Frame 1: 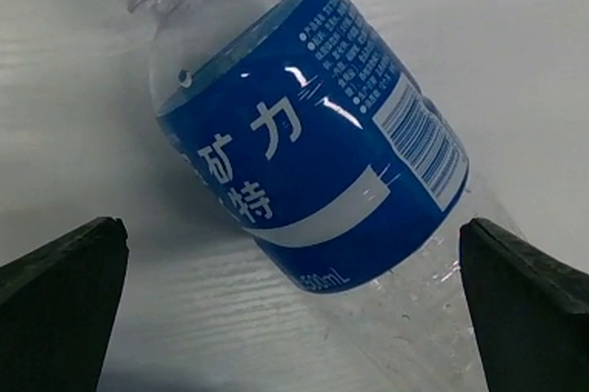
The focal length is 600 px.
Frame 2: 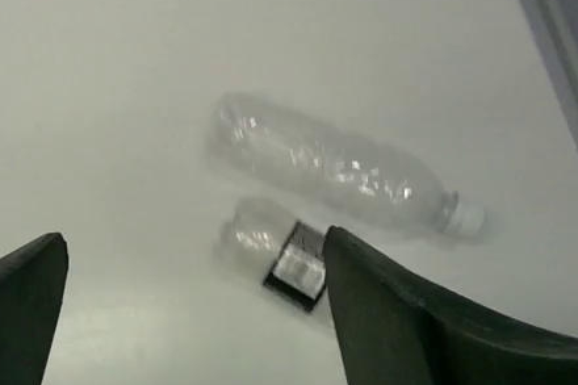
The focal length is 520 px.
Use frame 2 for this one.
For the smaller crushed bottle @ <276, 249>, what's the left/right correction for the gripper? With respect to the gripper tips, the lateral displacement of the smaller crushed bottle @ <276, 249> is 5.0 centimeters to the right.
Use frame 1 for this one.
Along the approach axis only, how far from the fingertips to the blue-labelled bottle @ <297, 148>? The remaining forward travel before the fingers are even with the blue-labelled bottle @ <297, 148> is 0.9 centimeters.
